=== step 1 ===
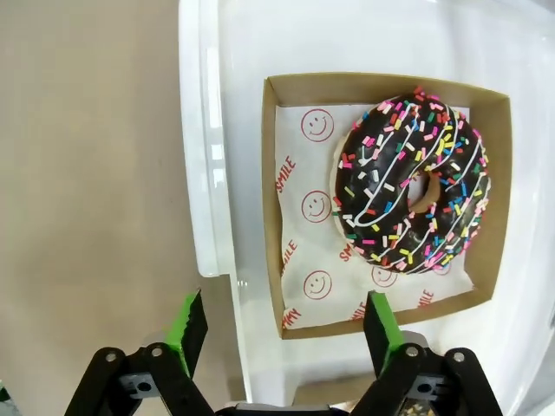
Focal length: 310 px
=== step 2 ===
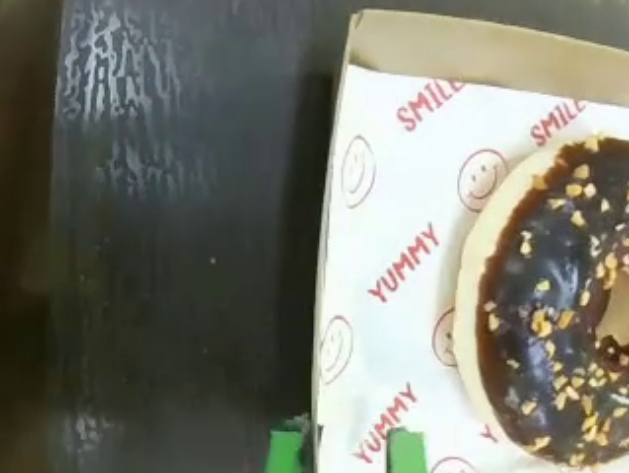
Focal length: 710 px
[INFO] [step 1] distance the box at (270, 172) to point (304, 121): 3.4 cm.
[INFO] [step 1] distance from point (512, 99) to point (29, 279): 37.2 cm.
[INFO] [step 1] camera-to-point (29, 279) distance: 17.4 cm.
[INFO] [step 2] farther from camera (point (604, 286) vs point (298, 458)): Point (604, 286).
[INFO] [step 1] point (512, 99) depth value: 17.0 cm.
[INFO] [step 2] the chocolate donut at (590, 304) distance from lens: 16.8 cm.
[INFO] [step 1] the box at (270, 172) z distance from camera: 15.6 cm.
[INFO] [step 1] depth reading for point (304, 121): 16.1 cm.
